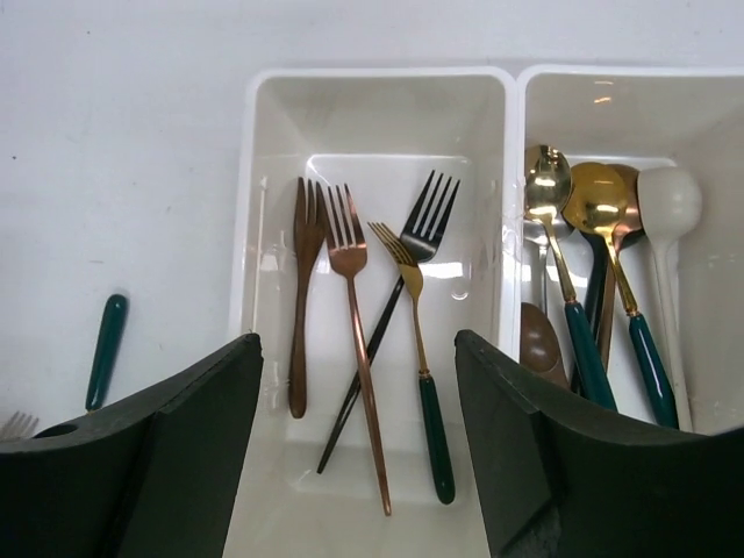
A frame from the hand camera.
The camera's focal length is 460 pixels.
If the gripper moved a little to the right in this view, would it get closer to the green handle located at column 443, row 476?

yes

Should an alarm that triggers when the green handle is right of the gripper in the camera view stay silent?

no

